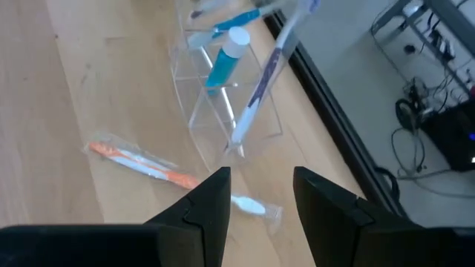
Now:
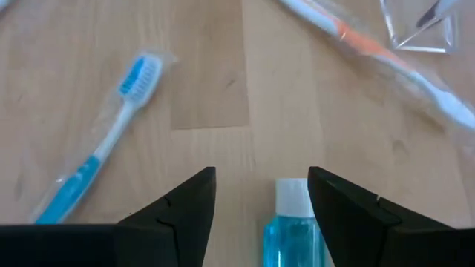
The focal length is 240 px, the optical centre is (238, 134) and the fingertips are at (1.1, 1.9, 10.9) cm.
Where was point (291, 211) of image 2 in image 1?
out of view
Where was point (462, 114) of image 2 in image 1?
[254, 207]
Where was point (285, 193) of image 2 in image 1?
out of view
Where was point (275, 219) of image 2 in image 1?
out of view
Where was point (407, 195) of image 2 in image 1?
out of view
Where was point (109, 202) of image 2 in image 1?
out of view
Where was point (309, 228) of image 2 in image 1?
out of view
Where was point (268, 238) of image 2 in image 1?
out of view
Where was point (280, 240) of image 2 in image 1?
out of view
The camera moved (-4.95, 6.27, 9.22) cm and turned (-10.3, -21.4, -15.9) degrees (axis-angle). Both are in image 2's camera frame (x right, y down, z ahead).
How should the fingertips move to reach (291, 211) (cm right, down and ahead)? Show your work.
In image 1: out of view, so can't triangulate
Depth by eye ~ 12.6 cm
Right of the camera = (x - centre x) * depth / focal length = (291 - 238) * 12.6 / 240 = 2.8 cm
Down from the camera = (y - centre y) * depth / focal length = (211 - 134) * 12.6 / 240 = 4.0 cm
From the fingertips = (right, down, depth) - fingertips = (2.8, 4.0, 12.6) - (1.1, 1.9, 10.9) = (1.7, 2.1, 1.7) cm
Between the fingers? no
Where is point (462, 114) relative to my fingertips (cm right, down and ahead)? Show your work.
In image 1: (254, 207)
Lens distortion: small
With the camera's turn undone = (254, 207) rotated by (10.3, 21.4, 15.9) degrees = (331, 180)
Parallax in x = 331 - 462 = -131 px
Pixels from centre = 331 - 238 = 93 px
Depth = (focal length * move right - pixels from centre * move ahead) / parallax = (240 * (-4.95) - 93 * 9.22) / (-131) = (-1188 - 857.46) / (-131) = -2045.46 / (-131) = 15.6 cm
Right of the camera = (x - centre x) * depth / focal length = (462 - 238) * 15.6 / 240 = 14.6 cm
Down from the camera = (y - centre y) * depth / focal length = (114 - 134) * 15.6 / 240 = -1.3 cm
From the fingertips = (right, down, depth) - fingertips = (14.6, -1.3, 15.6) - (1.1, 1.9, 10.9) = (13.5, -3.2, 4.7) cm
Between the fingers? no
